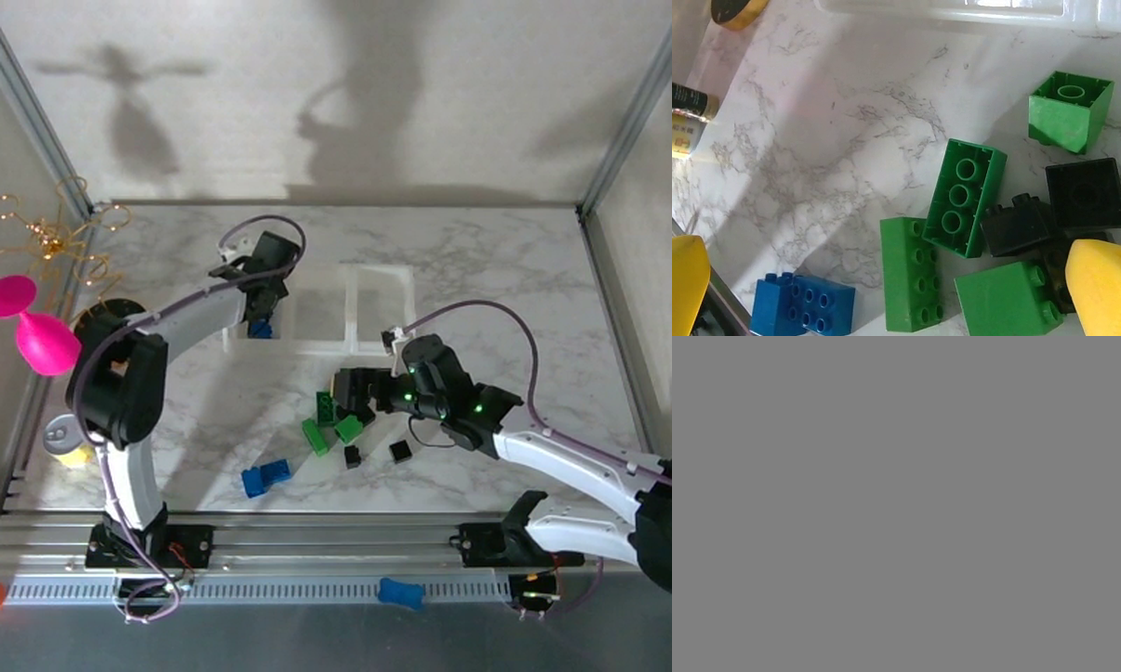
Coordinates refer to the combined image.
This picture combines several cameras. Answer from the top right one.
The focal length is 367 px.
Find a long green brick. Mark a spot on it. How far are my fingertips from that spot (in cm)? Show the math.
Where the fingertips would meet: at (887, 257), depth ~ 9.3 cm
Long green brick: at (965, 198), depth ~ 22.2 cm
Forward = object depth - fingertip depth = 22.2 - 9.3 = 12.9 cm
Right of the fingertips ~ 4.8 cm
Down from the fingertips ~ 1.4 cm
Total distance = sqrt(forward**2 + right**2 + down**2) = sqrt(12.9**2 + 4.8**2 + 1.4**2) = 13.8 cm
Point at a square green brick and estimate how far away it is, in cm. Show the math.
Position in the image: (1071, 109)
Edge pixels: (1029, 104), (1105, 119)
Span in pixels = sqrt((1105 - 1029)**2 + (119 - 104)**2) = 77 px
Actual span ~ 4.0 cm
Distance = focal length * actual span / span in pixels = 367 * 4.0 / 77 = 19.1 cm
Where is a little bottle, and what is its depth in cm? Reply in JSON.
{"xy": [674, 94], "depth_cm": 44.7}
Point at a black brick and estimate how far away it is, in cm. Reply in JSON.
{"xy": [1018, 225], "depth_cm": 18.0}
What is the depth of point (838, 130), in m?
0.327
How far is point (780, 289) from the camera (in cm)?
27.7
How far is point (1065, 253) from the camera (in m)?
0.172
